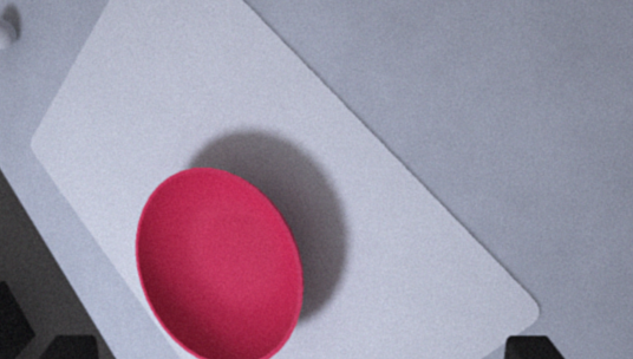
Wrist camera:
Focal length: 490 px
Q: The bowl at x=220, y=267 closer than the spot at x=528, y=149?
A: no
Q: The spot at x=489, y=71 closer than the spot at x=95, y=295?
A: yes
Q: The spot at x=124, y=230 closer than the spot at x=465, y=10?
A: no
Q: dist the spot at x=599, y=148 to the spot at x=95, y=295, in centimetres?
A: 41.9
Q: Please report the distance between the lens and the spot at x=491, y=99. I need it in centimetres.
A: 27.9
Q: Tell me the distance from the viewpoint to the spot at x=599, y=148. I need it in centimetres.
A: 26.2
